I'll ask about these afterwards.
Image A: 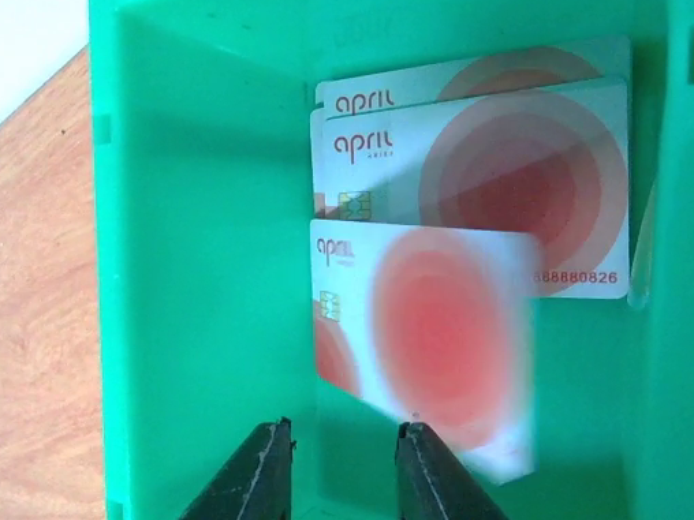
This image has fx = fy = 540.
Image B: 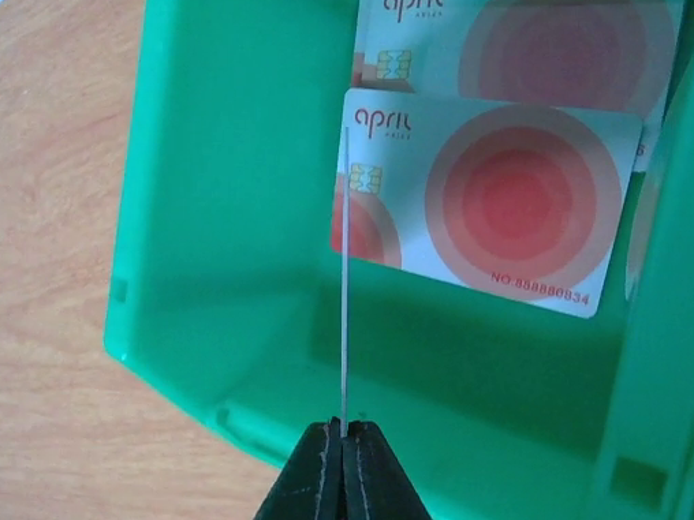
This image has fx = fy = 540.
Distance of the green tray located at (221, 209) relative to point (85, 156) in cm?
15.3
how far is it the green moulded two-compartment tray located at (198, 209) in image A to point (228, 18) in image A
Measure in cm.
4.6
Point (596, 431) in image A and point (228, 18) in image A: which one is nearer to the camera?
point (228, 18) in image A
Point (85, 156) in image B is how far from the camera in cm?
25.8
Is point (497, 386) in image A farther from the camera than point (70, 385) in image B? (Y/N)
N.
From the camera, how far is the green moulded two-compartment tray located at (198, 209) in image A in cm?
13.6
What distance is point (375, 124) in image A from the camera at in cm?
16.0
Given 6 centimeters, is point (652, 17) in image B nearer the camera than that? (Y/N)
N.
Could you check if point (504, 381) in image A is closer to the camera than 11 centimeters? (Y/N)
N.
